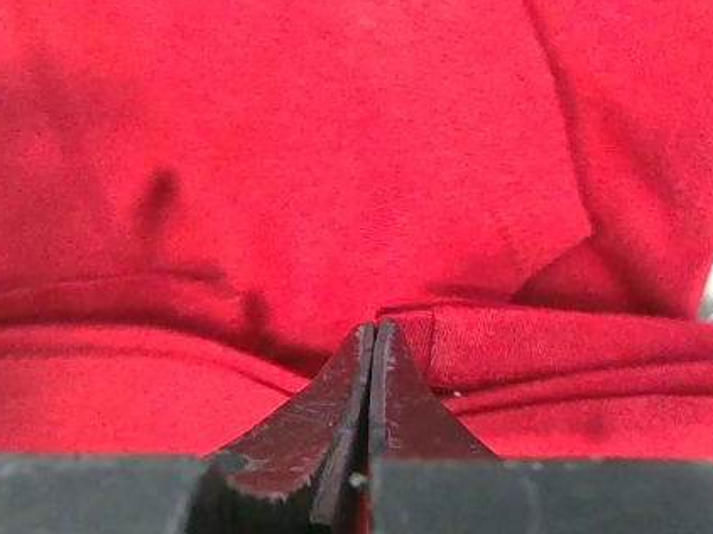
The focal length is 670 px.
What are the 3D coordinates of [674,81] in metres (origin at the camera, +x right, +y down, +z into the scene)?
(0.078, -0.045, 0.156)

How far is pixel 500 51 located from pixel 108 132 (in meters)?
0.11

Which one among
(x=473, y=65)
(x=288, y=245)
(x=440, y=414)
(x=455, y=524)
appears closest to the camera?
(x=455, y=524)

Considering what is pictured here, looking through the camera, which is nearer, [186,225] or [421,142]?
[421,142]

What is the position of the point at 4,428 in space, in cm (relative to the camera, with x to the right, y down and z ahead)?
(-9.3, 4.3, 18.1)

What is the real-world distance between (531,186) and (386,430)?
0.09 meters

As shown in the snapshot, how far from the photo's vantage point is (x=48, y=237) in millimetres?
200

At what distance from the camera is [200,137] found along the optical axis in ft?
0.56

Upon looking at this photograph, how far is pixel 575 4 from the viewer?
0.15 metres

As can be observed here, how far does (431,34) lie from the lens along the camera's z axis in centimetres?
15.4

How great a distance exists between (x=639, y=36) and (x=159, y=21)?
117 mm

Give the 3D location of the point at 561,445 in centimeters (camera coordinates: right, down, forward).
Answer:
(5.3, 4.6, 16.8)

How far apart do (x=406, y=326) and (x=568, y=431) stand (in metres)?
0.05

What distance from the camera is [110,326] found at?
0.593 feet

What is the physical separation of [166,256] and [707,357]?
15.0 cm

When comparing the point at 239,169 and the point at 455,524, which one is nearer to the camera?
the point at 455,524

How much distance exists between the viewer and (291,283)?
7.02 inches

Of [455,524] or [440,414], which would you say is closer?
[455,524]

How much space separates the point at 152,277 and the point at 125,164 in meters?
0.03

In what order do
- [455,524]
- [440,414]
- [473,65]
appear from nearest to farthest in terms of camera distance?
[455,524] → [440,414] → [473,65]

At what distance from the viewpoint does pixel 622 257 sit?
169 millimetres

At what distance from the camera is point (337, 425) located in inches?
3.57

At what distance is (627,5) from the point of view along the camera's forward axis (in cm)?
15.3
